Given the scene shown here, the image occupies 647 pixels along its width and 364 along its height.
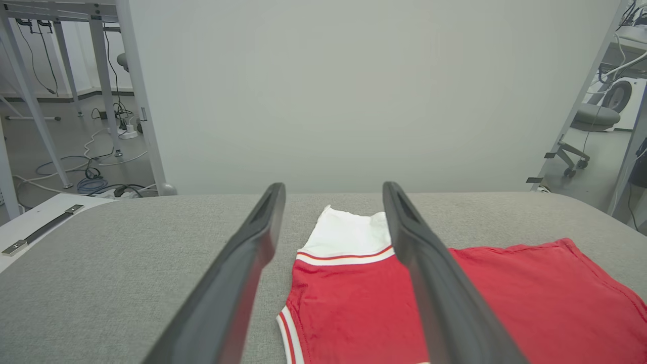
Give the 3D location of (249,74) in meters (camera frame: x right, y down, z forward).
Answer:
(-0.172, -0.227, 0.574)

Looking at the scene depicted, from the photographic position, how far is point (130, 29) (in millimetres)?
505

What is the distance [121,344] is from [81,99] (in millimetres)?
3272

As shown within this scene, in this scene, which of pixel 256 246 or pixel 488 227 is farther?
pixel 488 227

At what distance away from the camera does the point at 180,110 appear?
1.957 feet

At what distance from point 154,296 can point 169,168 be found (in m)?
0.495

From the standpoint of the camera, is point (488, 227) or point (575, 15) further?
point (575, 15)

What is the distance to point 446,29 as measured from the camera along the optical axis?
1.873 ft

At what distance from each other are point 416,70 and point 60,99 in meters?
3.251

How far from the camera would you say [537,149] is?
2.527 ft

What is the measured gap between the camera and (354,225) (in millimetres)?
381

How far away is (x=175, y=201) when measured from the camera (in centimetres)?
43.2

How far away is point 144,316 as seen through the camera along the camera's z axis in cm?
23.8

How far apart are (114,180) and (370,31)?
131.2 cm

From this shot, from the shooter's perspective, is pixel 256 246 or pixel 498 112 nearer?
pixel 256 246

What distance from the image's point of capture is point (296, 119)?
2.089 feet

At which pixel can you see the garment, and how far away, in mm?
[354,293], 276 mm

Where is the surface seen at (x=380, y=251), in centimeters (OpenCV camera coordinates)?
(7.7, 10.7, 33.3)
